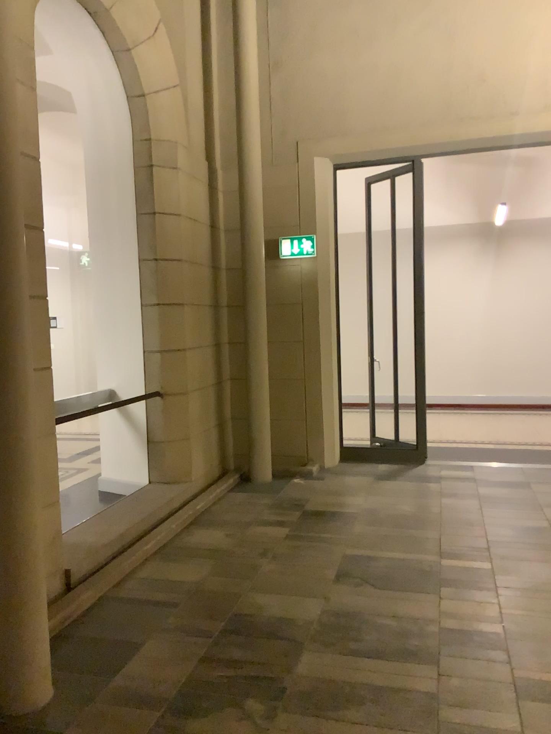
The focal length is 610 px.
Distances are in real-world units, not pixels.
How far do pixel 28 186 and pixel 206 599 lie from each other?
230cm

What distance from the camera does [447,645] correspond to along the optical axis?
280 cm

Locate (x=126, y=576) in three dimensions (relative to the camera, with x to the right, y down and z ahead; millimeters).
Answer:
(-884, 1299, 3631)

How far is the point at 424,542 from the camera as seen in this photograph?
13.3 feet

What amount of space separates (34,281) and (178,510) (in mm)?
2773

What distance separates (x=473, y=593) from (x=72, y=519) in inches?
113

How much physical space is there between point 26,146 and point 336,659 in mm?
2536

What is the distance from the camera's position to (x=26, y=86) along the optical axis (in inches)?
94.1

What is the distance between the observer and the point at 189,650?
282cm

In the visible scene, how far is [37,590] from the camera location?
8.02ft

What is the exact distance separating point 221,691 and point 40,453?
4.03ft

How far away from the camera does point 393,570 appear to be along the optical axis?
11.9 feet

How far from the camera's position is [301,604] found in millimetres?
3242

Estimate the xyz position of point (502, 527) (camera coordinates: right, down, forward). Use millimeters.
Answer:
(1589, 1177, 4238)

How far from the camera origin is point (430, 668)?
2627mm

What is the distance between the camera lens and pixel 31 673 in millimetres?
2432

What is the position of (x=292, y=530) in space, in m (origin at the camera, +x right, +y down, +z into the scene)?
(0.13, 1.24, 4.38)
